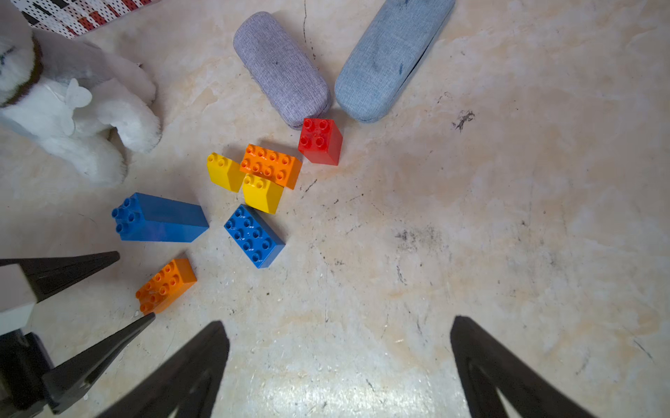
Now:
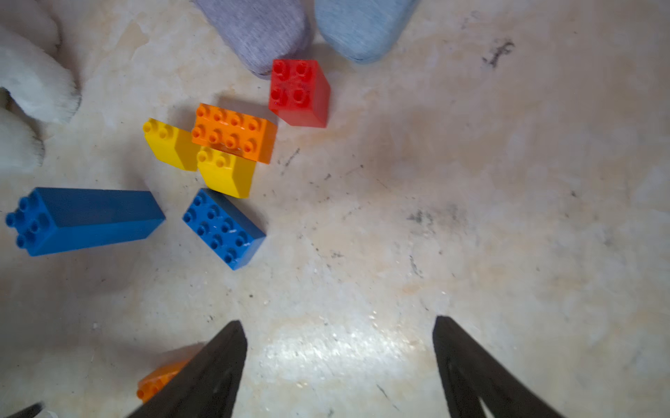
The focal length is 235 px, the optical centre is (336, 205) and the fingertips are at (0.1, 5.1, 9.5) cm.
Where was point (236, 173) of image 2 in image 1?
[269, 194]
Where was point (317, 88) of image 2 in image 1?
[332, 138]
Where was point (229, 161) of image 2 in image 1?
[266, 184]
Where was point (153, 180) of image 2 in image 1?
[203, 198]
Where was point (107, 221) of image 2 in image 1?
[173, 222]
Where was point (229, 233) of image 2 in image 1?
[258, 238]
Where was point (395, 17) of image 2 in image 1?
[388, 95]
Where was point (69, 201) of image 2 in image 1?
[152, 204]
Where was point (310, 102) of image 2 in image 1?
[327, 147]
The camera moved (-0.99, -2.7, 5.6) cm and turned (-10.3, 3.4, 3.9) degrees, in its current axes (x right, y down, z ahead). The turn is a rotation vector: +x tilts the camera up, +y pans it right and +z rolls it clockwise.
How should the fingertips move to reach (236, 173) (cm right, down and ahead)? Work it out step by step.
In image 1: (269, 194)
Lens distortion: small, but non-square pixels can throw off triangulation
Depth ≈ 18.8 cm
Right of the camera ≈ -8.0 cm
Down from the camera ≈ -2.4 cm
From the fingertips = (right, down, depth) − fingertips = (-8.0, -2.4, 18.8) − (0.1, 5.1, 9.5) = (-8.1, -7.5, 9.3) cm
Would the fingertips close on that exact spot? no
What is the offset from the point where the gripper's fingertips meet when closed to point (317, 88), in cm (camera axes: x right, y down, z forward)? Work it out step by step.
In image 1: (332, 138)
Lens distortion: small
Without the rotation = (332, 138) rotated by (10.3, -3.4, -3.9) degrees = (311, 90)
Shift in x = 311 − 317 = -6 px, too small to triangulate
Depth ≈ 16.4 cm
Right of the camera ≈ -1.3 cm
Down from the camera ≈ -7.6 cm
From the fingertips = (right, down, depth) − fingertips = (-1.3, -7.6, 16.4) − (0.1, 5.1, 9.5) = (-1.4, -12.7, 6.9) cm
Would the fingertips close on that exact spot? no
